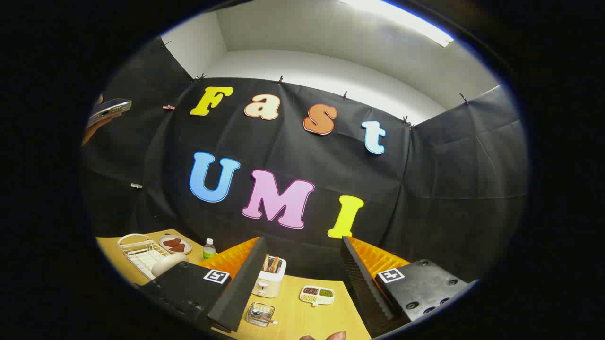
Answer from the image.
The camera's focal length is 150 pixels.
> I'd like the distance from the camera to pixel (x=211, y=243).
50.3 cm.
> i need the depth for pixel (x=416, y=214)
Approximately 75.2 cm.
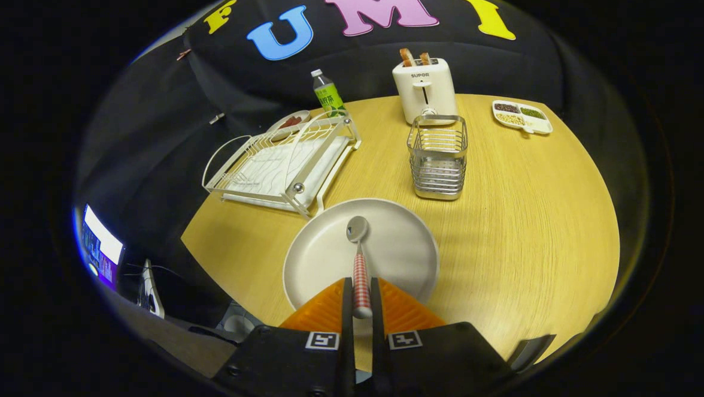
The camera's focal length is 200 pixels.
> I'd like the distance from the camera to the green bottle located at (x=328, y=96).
47.5 cm.
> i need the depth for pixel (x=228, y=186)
Approximately 54.4 cm.
